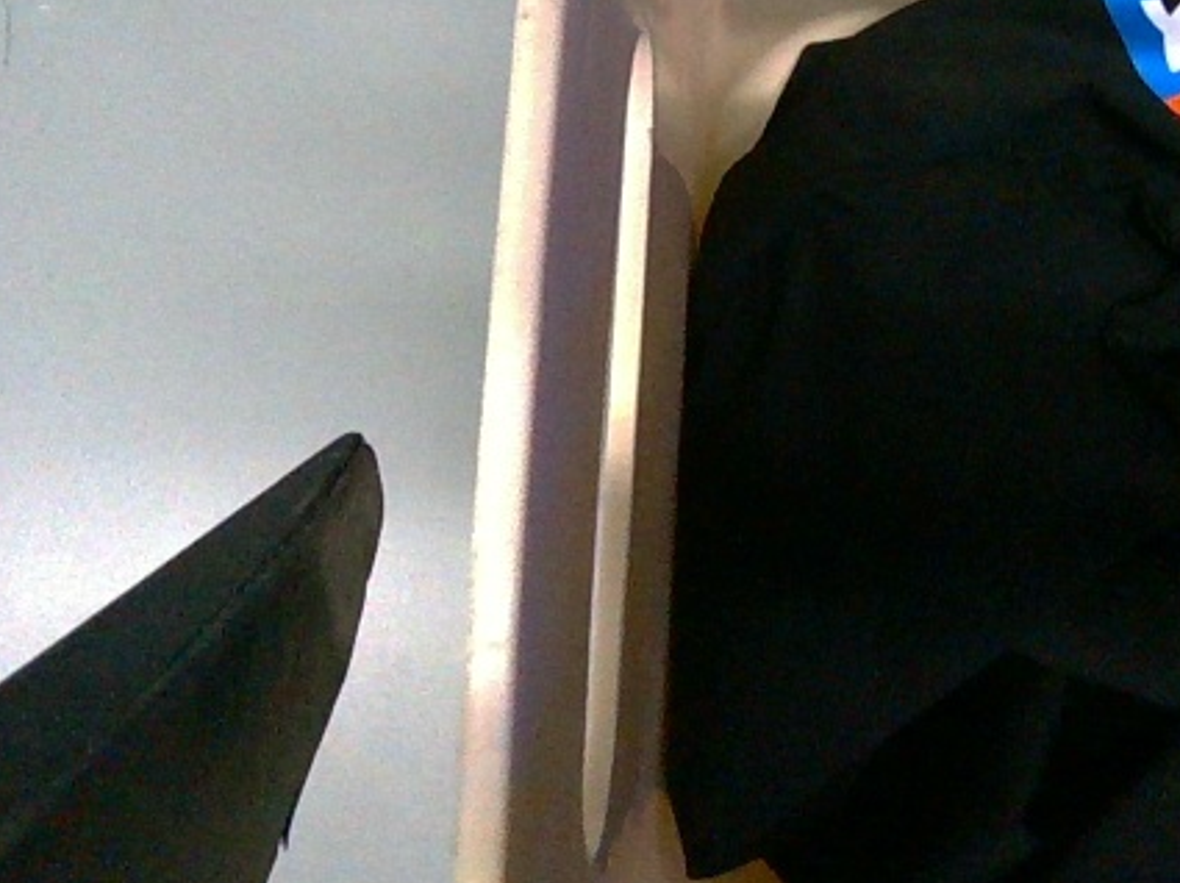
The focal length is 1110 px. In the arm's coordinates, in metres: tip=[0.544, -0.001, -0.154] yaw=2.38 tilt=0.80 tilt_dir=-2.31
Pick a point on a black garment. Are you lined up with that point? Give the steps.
Black garment: at (1028, 323)
Going straight down, the gripper lands at: (770, 544)
Offset right in the picture ≈ 0.057 m
Offset up in the picture ≈ 0.049 m
Picture right, in the arm's axes = (cos(yaw), sin(yaw)) = (cos(2.38), sin(2.38)) = (-0.724, 0.690)
Picture up, in the arm's axes = (-sin(yaw), cos(yaw)) = (-0.690, -0.724)
Move = offset right × picture right + offset up × picture up = 0.057 × (-0.724, 0.690) + 0.049 × (-0.690, -0.724) = (-0.075, 0.004) m
Target = tip + move = (0.544, -0.001) + (-0.075, 0.004) = (0.469, 0.003) m
Length of the move = √((-0.075)² + 0.004²) = 0.075 m
Lined up (within 0.02 m)? 0.075 ≥ 0.02, so no
